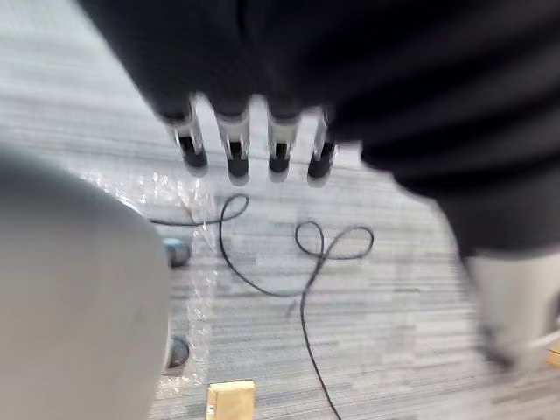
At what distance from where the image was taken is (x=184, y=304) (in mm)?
550

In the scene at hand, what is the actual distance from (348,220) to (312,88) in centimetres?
60.2

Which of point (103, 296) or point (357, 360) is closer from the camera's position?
point (103, 296)

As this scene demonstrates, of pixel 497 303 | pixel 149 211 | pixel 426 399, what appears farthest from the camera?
pixel 426 399

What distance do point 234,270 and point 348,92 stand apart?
54.7 centimetres

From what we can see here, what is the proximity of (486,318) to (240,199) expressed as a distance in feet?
1.581

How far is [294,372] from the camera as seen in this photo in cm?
63.2

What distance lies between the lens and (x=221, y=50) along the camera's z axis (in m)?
0.072

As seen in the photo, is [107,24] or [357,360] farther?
[357,360]

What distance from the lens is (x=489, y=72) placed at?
69 millimetres

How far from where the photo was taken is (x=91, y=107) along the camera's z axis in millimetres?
509

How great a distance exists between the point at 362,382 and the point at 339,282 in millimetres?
278

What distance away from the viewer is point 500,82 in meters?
0.070

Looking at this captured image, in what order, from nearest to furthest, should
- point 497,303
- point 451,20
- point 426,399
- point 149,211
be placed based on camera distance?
point 451,20 → point 497,303 → point 149,211 → point 426,399

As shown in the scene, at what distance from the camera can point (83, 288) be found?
0.074 metres

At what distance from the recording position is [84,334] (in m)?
0.074

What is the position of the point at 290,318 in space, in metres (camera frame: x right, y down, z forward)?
(0.008, 0.239, 0.626)

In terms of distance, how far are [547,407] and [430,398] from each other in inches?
23.43

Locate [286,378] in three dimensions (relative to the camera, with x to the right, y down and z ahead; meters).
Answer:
(-0.002, 0.379, 0.627)

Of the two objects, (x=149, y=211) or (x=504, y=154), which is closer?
(x=504, y=154)

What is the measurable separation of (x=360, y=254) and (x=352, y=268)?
0.042 m

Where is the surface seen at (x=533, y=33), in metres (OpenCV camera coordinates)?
(0.058, -0.043, 0.061)

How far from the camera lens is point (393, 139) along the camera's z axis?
9.5 cm
